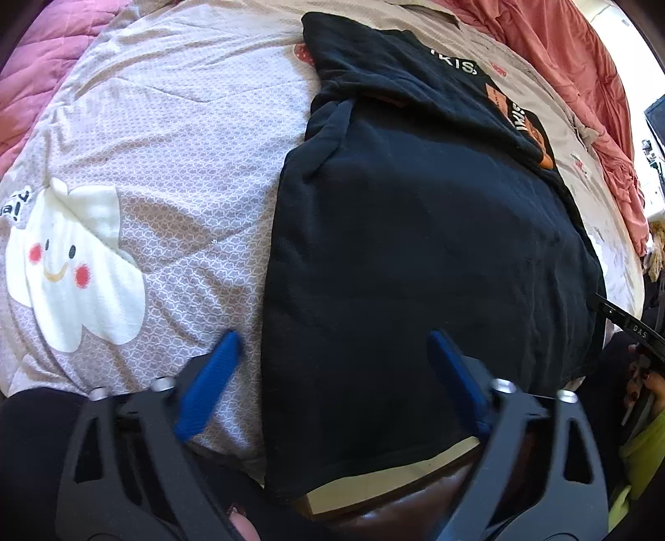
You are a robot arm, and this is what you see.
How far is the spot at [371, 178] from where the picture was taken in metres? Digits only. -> 0.131
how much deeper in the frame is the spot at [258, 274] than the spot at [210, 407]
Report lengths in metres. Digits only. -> 0.044
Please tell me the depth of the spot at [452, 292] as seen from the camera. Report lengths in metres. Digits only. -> 0.133
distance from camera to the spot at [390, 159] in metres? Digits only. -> 0.141
